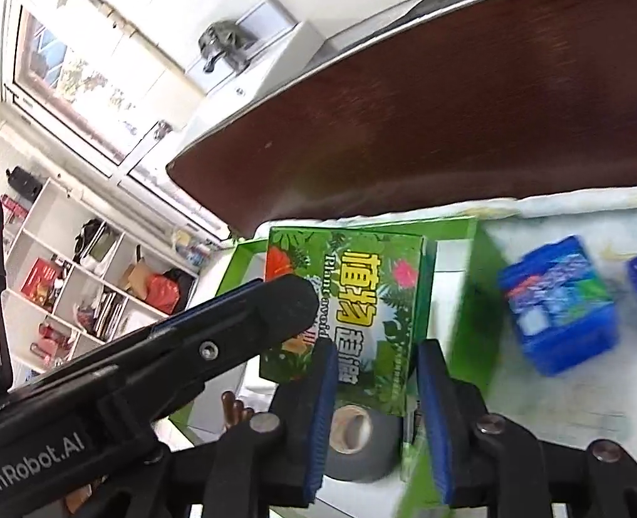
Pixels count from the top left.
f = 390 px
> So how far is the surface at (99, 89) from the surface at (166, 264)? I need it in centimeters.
That's roughly 114.9 cm.
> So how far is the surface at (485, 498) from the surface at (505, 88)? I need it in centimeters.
That's roughly 20.0 cm.
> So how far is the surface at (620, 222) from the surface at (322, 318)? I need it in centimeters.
That's roughly 21.1 cm.
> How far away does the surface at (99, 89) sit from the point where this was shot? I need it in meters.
I'd estimate 1.621 m.
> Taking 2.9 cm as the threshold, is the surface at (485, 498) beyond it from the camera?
Yes.
